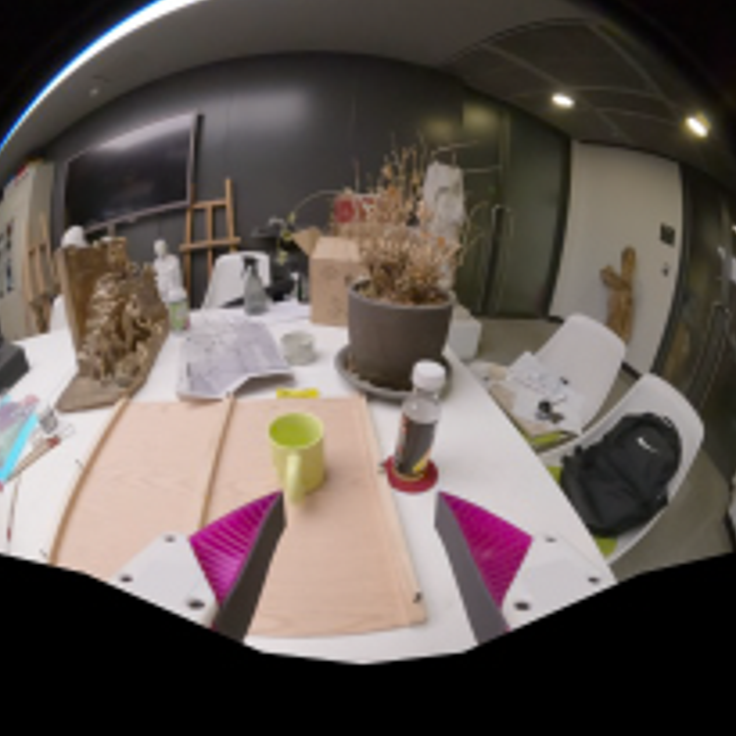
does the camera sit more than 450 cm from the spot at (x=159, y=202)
No
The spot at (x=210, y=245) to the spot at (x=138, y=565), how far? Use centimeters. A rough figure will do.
264
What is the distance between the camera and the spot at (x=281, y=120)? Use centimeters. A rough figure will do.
185
